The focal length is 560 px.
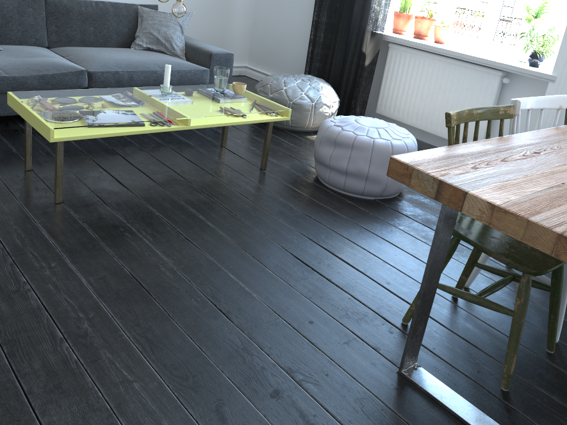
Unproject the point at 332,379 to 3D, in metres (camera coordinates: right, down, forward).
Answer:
(0.15, 0.52, 1.85)

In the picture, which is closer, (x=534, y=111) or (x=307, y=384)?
(x=307, y=384)

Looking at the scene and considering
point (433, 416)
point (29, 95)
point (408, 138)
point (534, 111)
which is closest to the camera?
point (433, 416)

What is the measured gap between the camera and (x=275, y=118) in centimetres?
321

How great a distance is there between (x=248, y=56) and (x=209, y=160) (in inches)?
108

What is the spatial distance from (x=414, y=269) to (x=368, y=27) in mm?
2552

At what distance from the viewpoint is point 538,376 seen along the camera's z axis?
6.67 ft

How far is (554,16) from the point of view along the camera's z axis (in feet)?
13.0

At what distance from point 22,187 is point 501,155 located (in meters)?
2.16

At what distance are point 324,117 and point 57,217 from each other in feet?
7.55

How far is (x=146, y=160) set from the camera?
326 cm

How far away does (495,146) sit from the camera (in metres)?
1.94

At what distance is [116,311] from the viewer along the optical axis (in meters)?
1.98

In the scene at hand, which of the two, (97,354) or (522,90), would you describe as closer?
(97,354)

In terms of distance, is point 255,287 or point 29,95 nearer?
point 255,287

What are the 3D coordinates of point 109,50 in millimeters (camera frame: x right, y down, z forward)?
(-1314, -1219, 4132)

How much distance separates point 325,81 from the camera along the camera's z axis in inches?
192

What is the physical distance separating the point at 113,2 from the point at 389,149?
2.62m

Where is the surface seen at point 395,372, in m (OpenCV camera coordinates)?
(0.37, 0.52, 1.93)

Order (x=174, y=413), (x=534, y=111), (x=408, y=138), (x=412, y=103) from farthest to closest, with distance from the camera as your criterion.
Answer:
(x=412, y=103) > (x=534, y=111) > (x=408, y=138) > (x=174, y=413)

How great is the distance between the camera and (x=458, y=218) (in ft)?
6.67

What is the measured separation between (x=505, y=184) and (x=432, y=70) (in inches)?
114

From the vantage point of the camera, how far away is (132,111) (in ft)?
35.6
